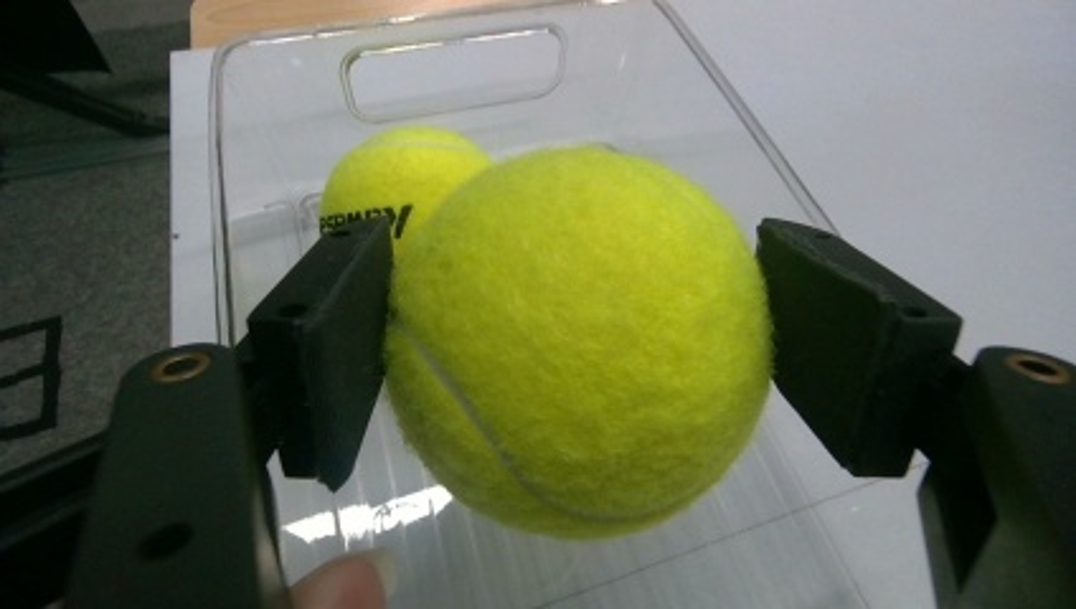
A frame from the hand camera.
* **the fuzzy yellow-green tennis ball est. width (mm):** 55
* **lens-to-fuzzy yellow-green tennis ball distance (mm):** 82
